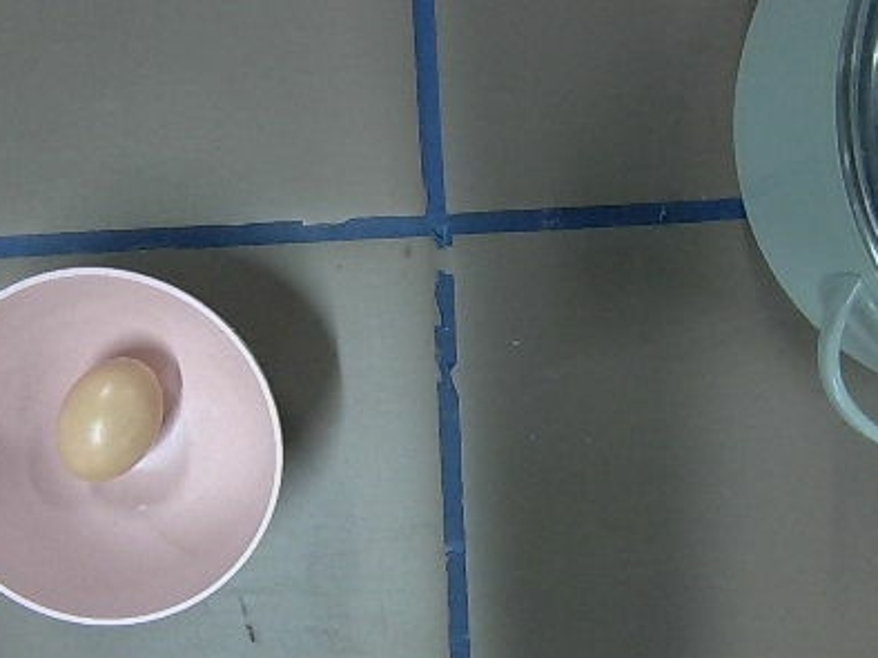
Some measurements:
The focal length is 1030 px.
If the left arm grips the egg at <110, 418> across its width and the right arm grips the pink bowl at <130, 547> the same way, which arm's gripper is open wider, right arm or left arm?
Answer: right arm
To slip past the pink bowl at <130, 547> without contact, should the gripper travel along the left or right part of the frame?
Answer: right
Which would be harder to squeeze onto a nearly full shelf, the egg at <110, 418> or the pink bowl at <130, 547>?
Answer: the pink bowl
